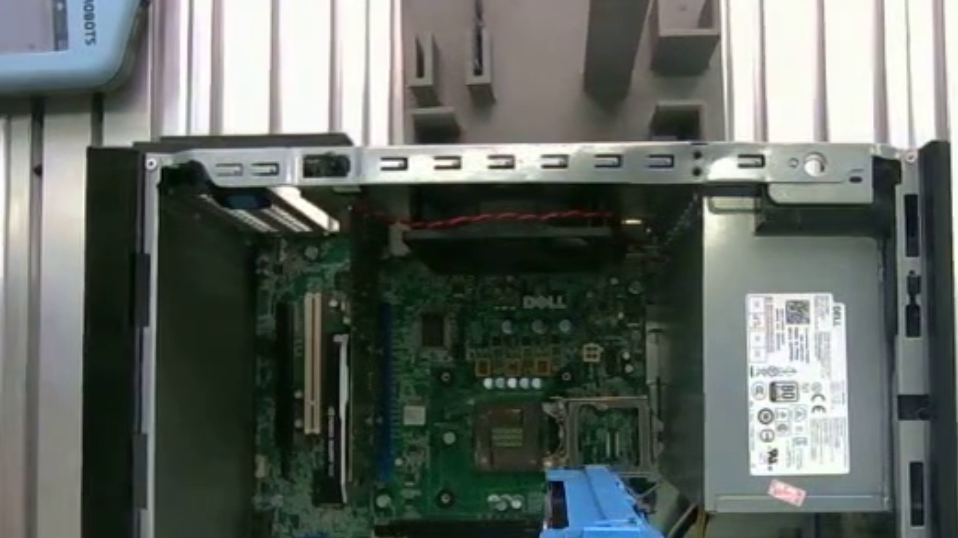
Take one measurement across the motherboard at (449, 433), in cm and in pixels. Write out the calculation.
Real size ≈ 24.4 cm
Edge pixels: (257, 427), (654, 440)
Size in the image = √((654 - 257)² + (440 - 427)²) = 397 px
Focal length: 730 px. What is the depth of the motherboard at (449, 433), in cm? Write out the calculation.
Distance = focal length · real size / size in the image = 730 · 24.4 / 397 = 44.9 cm
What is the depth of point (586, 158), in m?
0.300
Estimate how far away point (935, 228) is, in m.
0.298
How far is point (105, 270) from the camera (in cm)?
29.7
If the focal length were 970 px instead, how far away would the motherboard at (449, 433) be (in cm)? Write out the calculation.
Distance = focal length · real size / size in the image = 970 · 24.4 / 397 = 59.6 cm
